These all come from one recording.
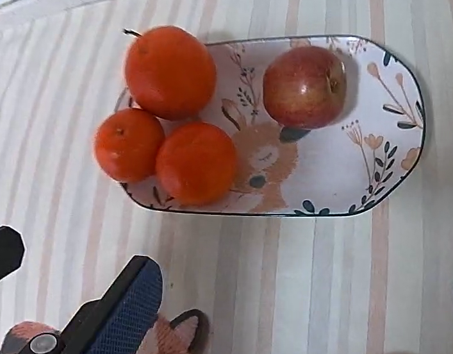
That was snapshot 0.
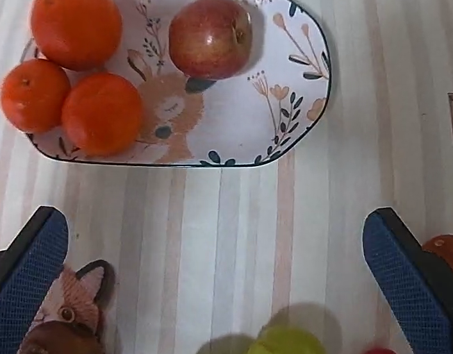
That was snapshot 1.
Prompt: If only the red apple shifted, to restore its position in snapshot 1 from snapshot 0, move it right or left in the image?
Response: left

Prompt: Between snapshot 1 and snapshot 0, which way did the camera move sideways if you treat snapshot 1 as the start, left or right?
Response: left

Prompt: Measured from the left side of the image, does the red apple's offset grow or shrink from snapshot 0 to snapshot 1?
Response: shrink

